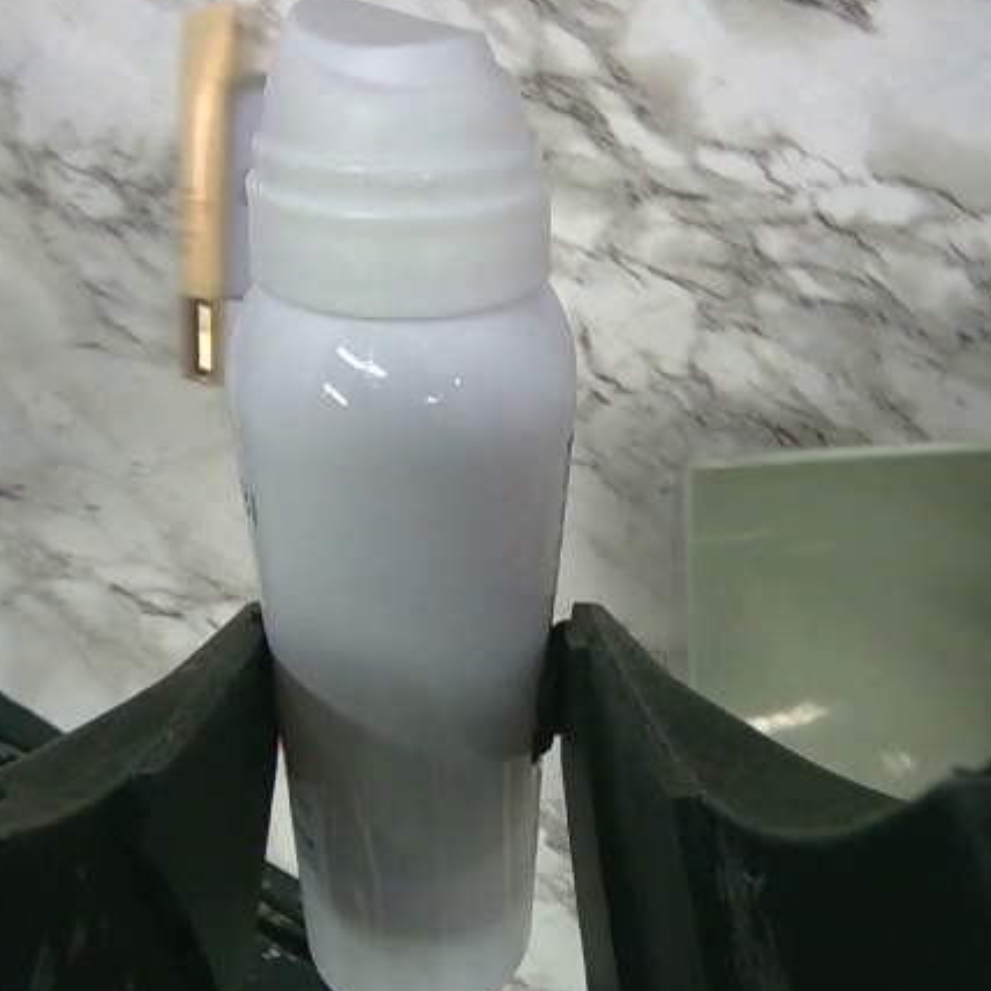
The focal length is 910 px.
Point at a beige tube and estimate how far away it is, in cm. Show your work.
Location: (211, 28)
Edges: (202, 380), (208, 8)
Span in the image = √((208 - 202)² + (380 - 8)²) = 372 px
Real span ≈ 12.5 cm
Distance = focal length × real span / span in the image = 910 × 12.5 / 372 = 30.6 cm
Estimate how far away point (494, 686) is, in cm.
12.6
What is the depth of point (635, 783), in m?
0.09
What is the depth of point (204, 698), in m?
0.10
